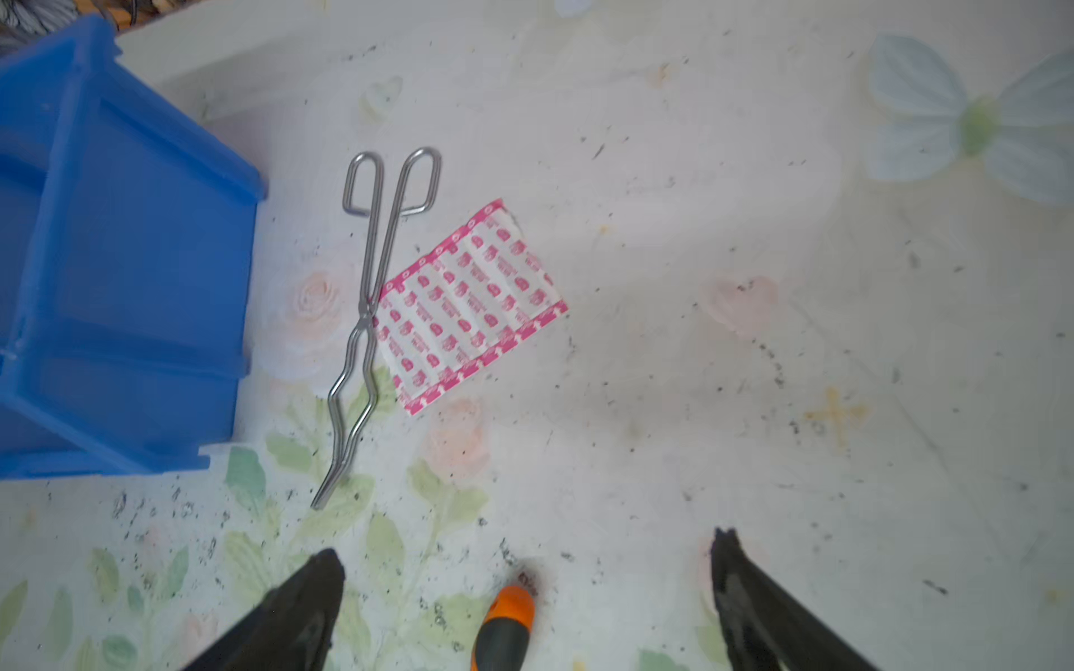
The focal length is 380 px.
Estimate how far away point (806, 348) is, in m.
0.188
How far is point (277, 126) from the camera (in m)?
0.309
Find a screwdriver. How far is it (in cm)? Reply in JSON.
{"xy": [505, 630], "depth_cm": 18.3}
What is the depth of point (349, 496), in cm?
24.1
